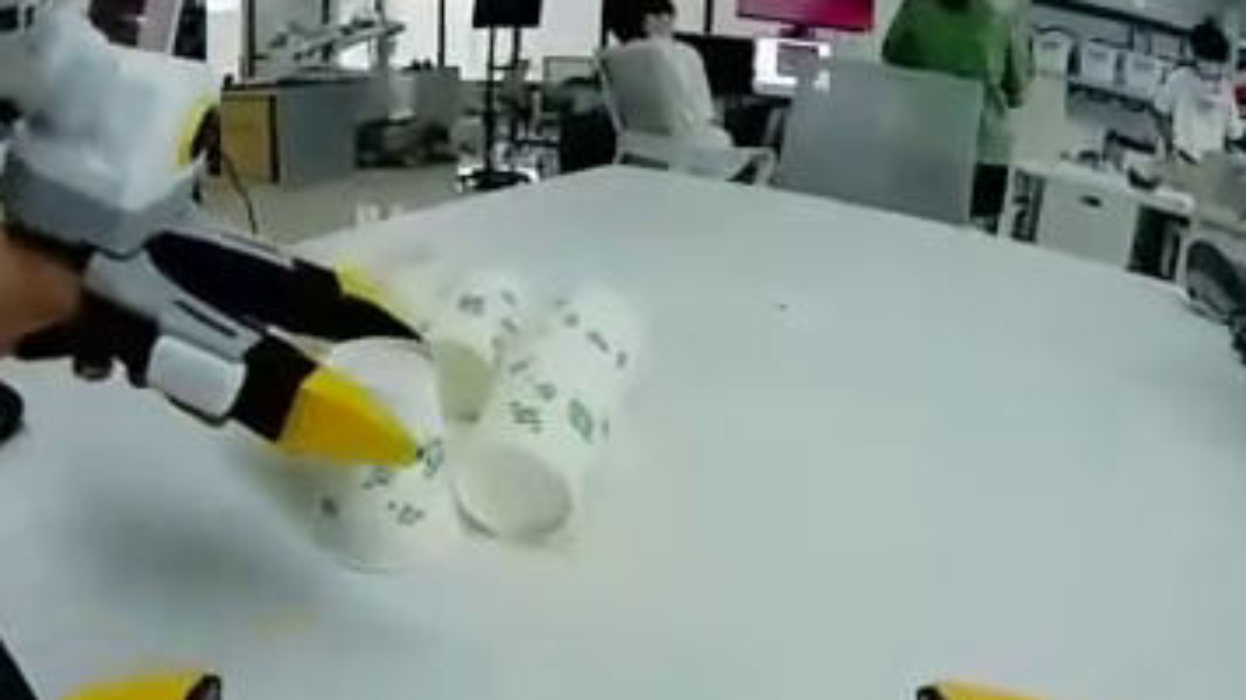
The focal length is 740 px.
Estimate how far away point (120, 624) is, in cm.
25.0
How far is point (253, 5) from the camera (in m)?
4.749
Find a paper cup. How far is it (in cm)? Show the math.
Location: (537, 442)
Edges: (496, 387), (607, 439)
Size in pixels = sqrt((607 - 496)^2 + (439 - 387)^2) = 123 px
Physical size: about 5.6 cm
Distance from the camera = focal length * physical size / size in pixels = 740 * 5.6 / 123 = 33.7 cm
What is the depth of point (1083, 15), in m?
3.570
